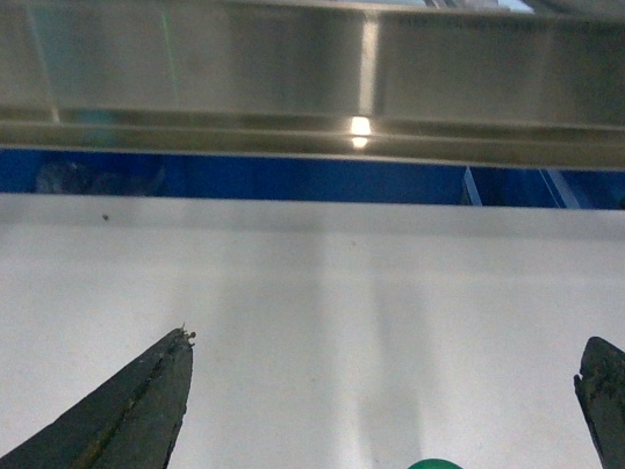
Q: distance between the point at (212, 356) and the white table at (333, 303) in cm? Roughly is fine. 9 centimetres
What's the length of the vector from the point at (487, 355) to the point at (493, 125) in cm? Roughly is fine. 16 centimetres
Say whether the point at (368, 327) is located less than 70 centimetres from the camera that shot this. yes
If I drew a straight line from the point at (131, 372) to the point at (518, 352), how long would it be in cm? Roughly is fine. 29 centimetres
